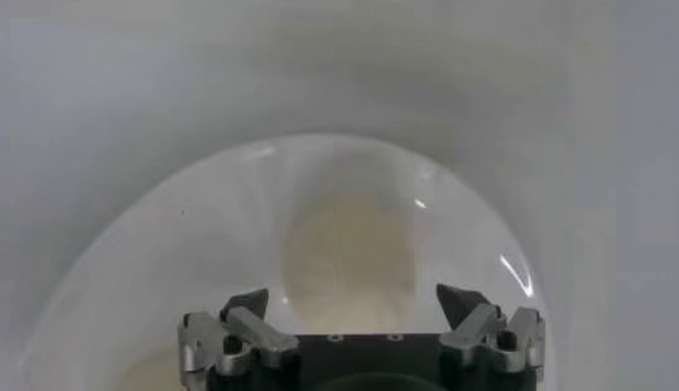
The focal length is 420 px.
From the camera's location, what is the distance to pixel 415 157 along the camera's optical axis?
10.49 inches

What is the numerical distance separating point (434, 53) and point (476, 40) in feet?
0.110

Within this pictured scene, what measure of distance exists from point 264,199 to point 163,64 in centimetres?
9.3

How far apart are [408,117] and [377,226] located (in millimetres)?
74

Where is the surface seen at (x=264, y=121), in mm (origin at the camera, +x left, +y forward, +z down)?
(44, 244, -43)

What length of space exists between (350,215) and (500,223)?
11.4 cm

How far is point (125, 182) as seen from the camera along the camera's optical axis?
8.78 inches

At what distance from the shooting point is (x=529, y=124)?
29.6 centimetres

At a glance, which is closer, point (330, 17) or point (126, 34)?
point (126, 34)

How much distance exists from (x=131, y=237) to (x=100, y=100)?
0.075 m

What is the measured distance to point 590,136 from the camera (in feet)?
1.019

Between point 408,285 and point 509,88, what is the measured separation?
15.4 cm

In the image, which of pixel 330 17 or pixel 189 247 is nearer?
pixel 189 247

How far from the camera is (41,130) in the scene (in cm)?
21.2

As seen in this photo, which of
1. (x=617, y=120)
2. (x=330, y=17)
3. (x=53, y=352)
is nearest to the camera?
(x=53, y=352)

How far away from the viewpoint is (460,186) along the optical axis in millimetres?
277

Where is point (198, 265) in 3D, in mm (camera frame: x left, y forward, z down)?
(77, 227, 38)

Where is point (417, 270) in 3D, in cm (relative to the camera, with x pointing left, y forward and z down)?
(-4.8, 25.8, 4.6)

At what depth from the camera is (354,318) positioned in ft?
0.834

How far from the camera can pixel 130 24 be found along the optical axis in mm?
224

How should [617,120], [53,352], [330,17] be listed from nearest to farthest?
[53,352] < [330,17] < [617,120]

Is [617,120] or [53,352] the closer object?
[53,352]

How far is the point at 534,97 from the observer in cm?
29.7
